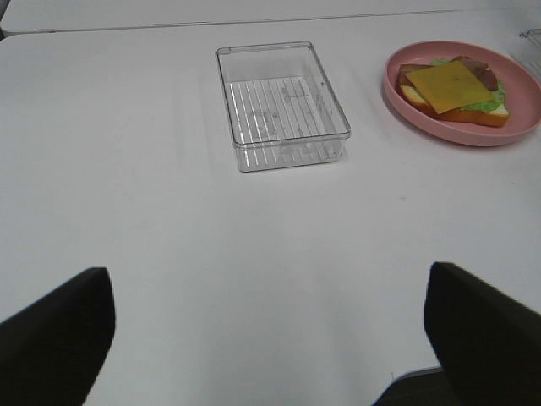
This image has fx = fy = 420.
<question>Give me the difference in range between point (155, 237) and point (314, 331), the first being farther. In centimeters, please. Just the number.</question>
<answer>5.7</answer>
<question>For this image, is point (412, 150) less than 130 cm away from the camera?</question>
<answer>yes</answer>
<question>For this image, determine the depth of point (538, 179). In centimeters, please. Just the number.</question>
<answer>49.4</answer>
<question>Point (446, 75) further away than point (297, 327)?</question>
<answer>yes</answer>
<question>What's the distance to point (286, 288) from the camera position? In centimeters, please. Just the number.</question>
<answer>39.1</answer>
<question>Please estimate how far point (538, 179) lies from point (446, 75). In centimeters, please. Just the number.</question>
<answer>17.7</answer>
